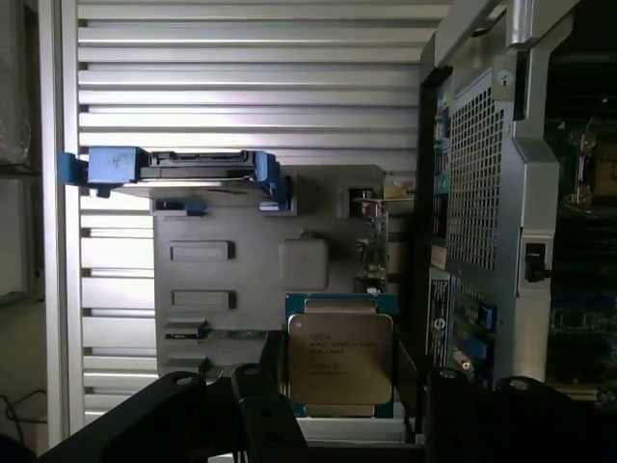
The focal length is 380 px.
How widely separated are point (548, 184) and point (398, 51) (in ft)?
0.737

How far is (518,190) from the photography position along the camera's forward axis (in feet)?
0.628

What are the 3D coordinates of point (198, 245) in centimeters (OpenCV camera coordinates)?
(-10.1, 0.9, 35.2)

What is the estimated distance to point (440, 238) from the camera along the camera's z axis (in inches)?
12.48

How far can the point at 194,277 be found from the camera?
1.175 feet

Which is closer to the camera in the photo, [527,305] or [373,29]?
[527,305]

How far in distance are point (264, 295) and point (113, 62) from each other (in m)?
0.268

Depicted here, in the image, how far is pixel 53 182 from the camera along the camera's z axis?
0.368 meters

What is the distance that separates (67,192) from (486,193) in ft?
1.218

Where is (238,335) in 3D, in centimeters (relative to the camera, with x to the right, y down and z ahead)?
(-6.4, 9.3, 35.4)

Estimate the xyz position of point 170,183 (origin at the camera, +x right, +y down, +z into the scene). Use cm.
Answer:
(-7.6, -2.9, 20.9)

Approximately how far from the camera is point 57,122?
1.208 feet

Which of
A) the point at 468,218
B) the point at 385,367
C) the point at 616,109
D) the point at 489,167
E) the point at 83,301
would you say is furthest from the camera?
the point at 83,301

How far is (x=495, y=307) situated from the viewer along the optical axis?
0.213 meters

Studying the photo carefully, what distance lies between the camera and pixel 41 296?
1.194 metres

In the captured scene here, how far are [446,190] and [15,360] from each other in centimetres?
149.5

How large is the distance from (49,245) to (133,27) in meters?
0.227

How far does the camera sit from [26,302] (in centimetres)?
122.2

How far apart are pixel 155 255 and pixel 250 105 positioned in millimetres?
169

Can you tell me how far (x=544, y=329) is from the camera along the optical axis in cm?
19.0

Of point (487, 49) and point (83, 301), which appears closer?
point (487, 49)

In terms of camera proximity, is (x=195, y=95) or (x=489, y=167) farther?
(x=195, y=95)

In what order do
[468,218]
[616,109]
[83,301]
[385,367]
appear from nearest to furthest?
[385,367] < [468,218] < [616,109] < [83,301]
